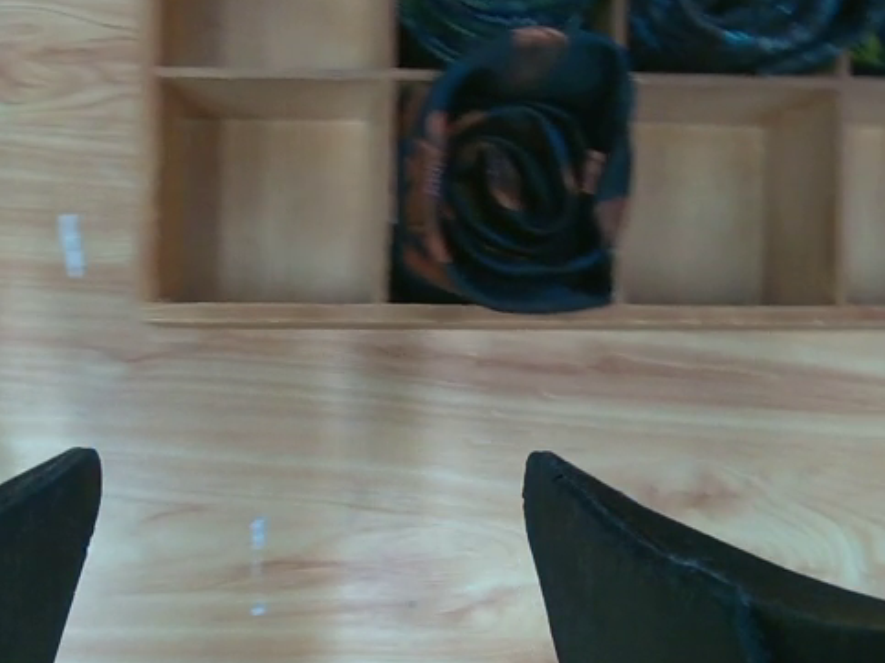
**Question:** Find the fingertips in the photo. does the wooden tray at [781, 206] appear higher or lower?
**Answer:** Higher

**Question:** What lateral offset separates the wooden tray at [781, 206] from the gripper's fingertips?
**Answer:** Right: 0.189 metres

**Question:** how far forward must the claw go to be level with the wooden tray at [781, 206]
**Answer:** 0.161 metres

